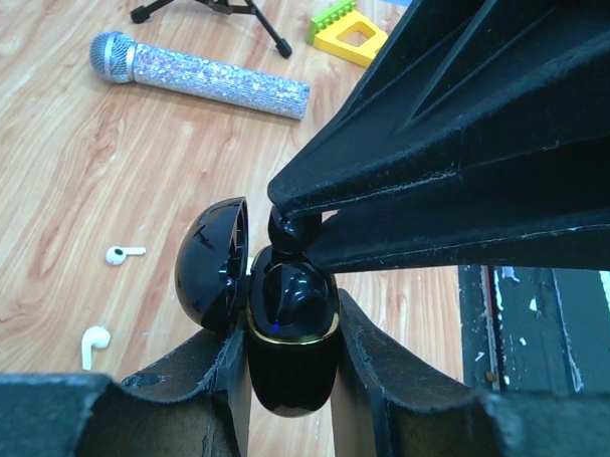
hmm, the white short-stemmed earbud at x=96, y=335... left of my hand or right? left
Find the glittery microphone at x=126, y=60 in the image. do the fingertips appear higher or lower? lower
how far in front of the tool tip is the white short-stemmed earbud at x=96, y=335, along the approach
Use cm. 6.8
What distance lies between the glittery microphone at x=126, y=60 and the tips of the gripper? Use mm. 400
